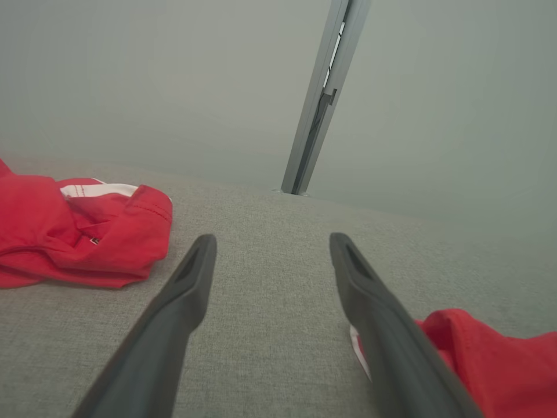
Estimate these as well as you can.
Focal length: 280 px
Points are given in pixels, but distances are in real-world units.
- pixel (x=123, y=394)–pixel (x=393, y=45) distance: 72.5 cm
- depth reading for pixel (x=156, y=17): 55.2 cm
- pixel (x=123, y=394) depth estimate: 5.1 cm
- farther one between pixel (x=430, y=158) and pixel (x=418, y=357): Pixel (x=430, y=158)
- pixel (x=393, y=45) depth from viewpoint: 60.7 cm
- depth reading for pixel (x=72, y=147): 66.9 cm
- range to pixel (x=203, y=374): 17.0 cm
